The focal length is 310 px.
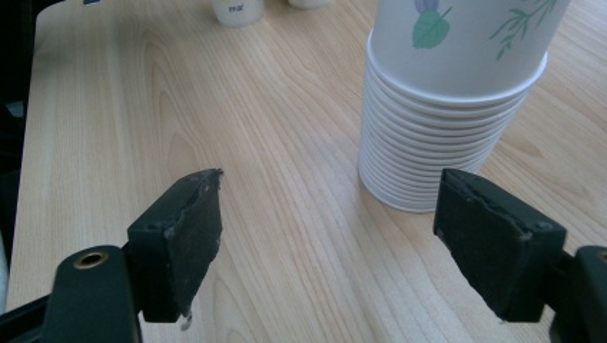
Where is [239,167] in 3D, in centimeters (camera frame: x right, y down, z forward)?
(-4.6, -0.2, 22.8)

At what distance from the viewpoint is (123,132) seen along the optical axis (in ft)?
0.86

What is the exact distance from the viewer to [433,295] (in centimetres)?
16.7

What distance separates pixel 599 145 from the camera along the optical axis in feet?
0.67

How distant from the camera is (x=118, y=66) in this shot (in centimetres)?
31.6

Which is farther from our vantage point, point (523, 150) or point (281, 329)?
point (523, 150)

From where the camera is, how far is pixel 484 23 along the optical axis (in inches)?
3.73

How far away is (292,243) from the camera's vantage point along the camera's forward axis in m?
0.19

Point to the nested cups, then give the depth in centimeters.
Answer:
[435, 135], 13.4 centimeters

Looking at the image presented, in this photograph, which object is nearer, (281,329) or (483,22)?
(483,22)

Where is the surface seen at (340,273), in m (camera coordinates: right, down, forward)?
(0.021, 0.059, 0.178)

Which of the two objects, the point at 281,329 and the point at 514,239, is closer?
the point at 514,239

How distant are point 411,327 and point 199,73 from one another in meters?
0.27

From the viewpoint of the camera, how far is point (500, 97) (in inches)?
4.54

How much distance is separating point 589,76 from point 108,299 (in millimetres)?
329

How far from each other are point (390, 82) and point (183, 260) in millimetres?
100

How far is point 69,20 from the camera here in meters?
0.38

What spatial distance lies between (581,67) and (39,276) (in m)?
0.42
